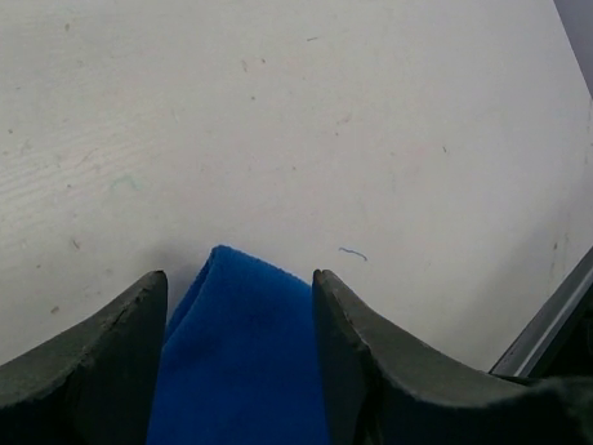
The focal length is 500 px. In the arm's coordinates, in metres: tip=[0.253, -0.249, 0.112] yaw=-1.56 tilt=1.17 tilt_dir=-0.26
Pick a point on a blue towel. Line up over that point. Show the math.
Blue towel: at (239, 432)
Going straight down, the gripper lands at: (128, 293)
Gap right in the picture ≈ 0.055 m
Gap up in the picture ≈ -0.065 m
Picture right, in the arm's axes = (cos(yaw), sin(yaw)) = (cos(-1.56), sin(-1.56)) = (0.011, -1.000)
Picture up, in the arm's axes = (-sin(yaw), cos(yaw)) = (1.000, 0.011)
Move = gap right × picture right + gap up × picture up = 0.055 × (0.011, -1.000) + (-0.065) × (1.000, 0.011) = (-0.064, -0.056) m
Target = tip + move = (0.253, -0.249) + (-0.064, -0.056) = (0.189, -0.305) m
Distance to move = √((-0.064)² + (-0.056)²) = 0.085 m
Already lined up (within 0.02 m)? 0.085 ≥ 0.02, so no
